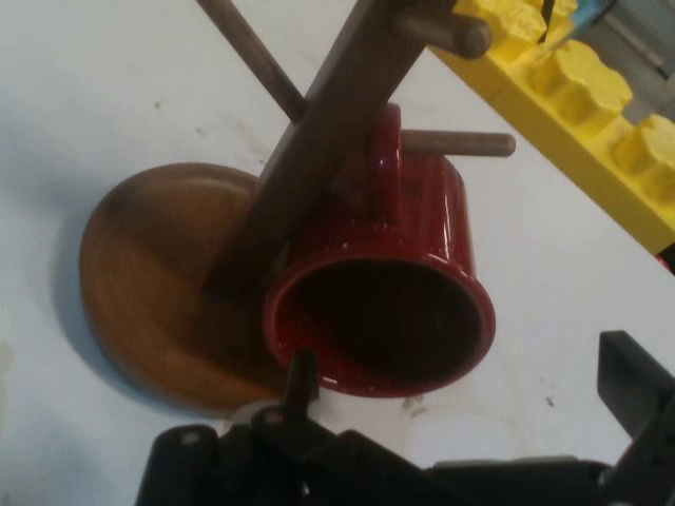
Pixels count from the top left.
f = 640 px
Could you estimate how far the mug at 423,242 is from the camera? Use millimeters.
243 mm

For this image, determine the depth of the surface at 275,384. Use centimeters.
31.2 cm

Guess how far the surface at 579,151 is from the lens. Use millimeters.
827 mm

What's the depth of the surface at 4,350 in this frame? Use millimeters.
280 mm

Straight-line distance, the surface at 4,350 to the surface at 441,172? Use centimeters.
20.7 cm

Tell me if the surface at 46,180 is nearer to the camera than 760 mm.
yes

